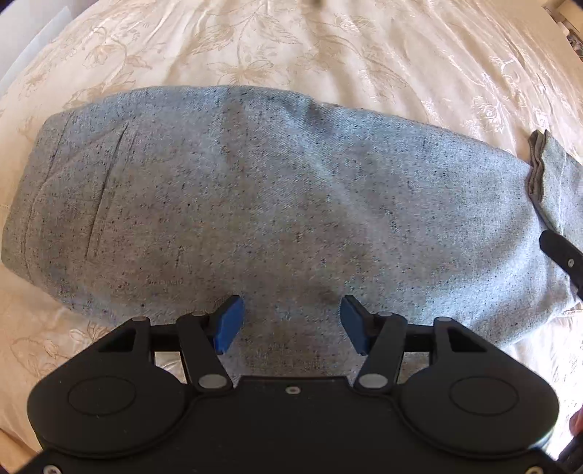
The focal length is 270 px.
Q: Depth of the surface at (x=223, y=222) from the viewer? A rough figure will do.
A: 18 cm
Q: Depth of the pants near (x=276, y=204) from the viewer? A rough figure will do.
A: 18 cm
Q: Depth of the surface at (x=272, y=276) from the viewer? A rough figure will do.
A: 17 cm
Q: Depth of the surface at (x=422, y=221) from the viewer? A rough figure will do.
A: 21 cm
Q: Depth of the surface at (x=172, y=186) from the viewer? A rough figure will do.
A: 18 cm
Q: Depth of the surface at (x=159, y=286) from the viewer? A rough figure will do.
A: 17 cm
